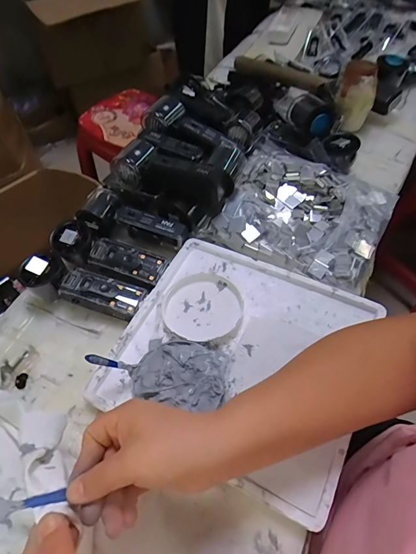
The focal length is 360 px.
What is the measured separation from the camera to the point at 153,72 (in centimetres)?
161.4

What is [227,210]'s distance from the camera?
1.688 feet

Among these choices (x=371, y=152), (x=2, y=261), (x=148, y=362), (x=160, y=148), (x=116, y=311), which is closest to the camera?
(x=148, y=362)

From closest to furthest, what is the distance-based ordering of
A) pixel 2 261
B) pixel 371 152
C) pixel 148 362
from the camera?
pixel 148 362 → pixel 371 152 → pixel 2 261

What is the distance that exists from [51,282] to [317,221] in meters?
0.373

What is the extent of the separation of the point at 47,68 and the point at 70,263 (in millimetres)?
1301

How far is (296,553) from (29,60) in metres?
1.746

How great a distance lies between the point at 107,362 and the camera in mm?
381

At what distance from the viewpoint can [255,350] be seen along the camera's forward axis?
0.424 metres

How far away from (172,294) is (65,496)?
25.4 centimetres

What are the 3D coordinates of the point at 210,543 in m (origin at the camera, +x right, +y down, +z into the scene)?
(0.002, 0.244, 0.333)

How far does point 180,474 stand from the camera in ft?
0.824

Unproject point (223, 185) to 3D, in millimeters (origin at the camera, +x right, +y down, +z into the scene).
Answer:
(21, -126, 501)

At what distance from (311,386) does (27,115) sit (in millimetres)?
1779

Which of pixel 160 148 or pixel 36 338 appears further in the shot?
pixel 160 148

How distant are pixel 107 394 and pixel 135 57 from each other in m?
1.547

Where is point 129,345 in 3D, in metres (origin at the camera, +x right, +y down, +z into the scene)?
(-0.094, 0.082, 0.437)

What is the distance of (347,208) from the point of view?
501 millimetres

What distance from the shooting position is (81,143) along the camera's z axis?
1.169 metres

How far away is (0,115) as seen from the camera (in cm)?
109.9

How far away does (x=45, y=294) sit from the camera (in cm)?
48.4

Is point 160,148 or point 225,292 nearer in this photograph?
point 225,292
